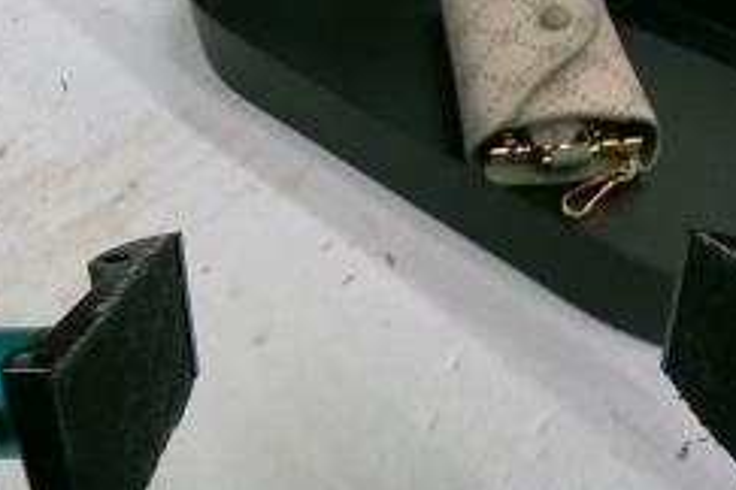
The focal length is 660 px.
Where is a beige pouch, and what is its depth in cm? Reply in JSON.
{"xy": [555, 110], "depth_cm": 20.0}
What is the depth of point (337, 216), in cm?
21.4
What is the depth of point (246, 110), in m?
0.244
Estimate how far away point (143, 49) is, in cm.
26.8
